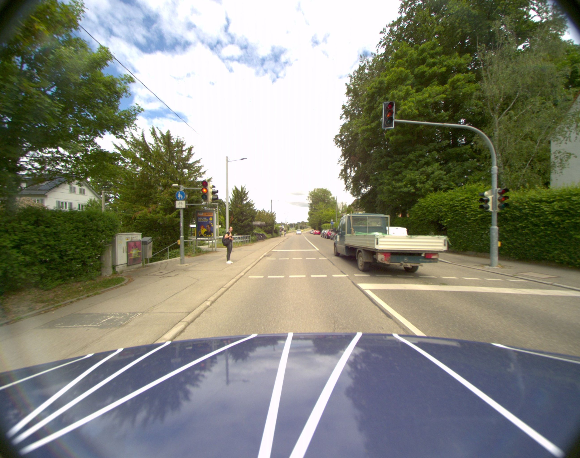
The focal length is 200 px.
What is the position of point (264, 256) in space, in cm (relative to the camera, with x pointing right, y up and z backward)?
(-164, -152, -1236)

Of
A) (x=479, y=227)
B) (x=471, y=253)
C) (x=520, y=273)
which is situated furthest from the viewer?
(x=479, y=227)

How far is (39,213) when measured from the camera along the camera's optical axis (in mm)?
4840

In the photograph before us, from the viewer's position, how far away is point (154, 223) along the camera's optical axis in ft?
37.3

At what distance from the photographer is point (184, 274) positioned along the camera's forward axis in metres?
7.83

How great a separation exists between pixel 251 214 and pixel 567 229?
22262 mm

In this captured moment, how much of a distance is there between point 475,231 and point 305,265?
9196 millimetres

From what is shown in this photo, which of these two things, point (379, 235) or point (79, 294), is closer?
point (79, 294)

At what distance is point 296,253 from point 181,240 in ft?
24.6

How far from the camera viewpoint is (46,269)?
504cm

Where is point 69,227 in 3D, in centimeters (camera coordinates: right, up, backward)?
(-591, 9, -542)

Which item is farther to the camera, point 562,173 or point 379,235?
point 562,173

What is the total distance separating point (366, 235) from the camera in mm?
8221

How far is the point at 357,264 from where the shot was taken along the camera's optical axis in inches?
375

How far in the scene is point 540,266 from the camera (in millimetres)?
8102

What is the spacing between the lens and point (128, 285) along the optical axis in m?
6.17

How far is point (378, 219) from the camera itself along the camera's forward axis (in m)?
8.21

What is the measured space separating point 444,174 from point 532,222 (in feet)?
23.3

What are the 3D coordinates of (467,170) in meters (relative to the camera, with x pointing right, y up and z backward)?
(12.30, 4.21, -14.23)

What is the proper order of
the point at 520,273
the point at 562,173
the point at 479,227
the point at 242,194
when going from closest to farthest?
1. the point at 520,273
2. the point at 479,227
3. the point at 562,173
4. the point at 242,194

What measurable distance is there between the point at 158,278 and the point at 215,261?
373 cm

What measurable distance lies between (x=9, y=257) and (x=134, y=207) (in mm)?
7488

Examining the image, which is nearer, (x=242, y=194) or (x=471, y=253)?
(x=471, y=253)
